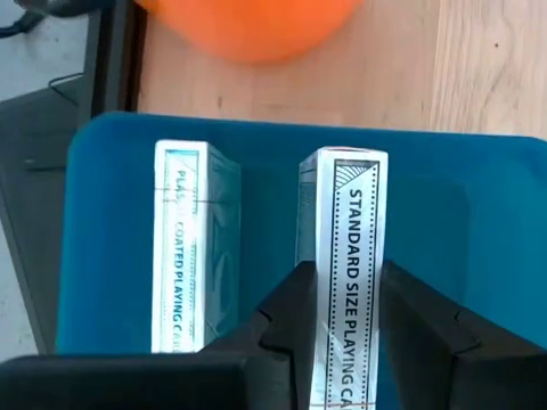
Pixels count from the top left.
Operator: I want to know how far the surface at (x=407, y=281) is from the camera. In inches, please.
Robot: 3.3
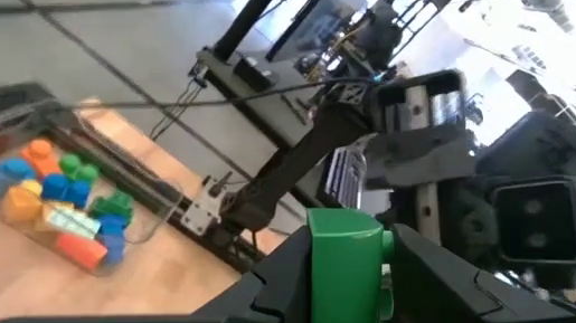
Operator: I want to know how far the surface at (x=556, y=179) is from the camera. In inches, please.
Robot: 7.4
